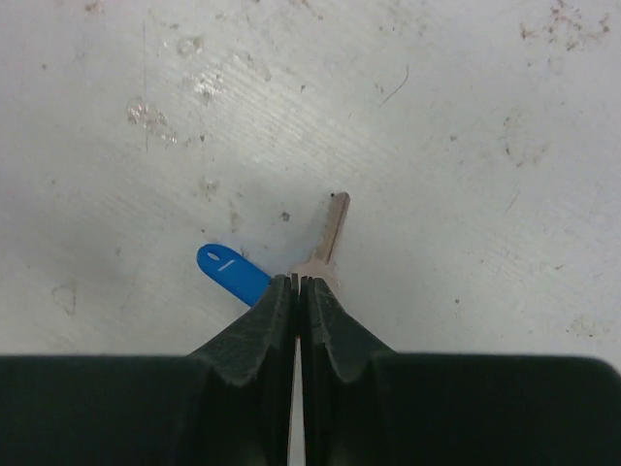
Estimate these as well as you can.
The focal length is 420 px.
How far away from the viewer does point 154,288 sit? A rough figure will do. About 0.17 m.
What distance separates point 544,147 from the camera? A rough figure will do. Depth: 0.18 m.
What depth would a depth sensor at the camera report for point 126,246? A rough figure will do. Close to 0.17 m.
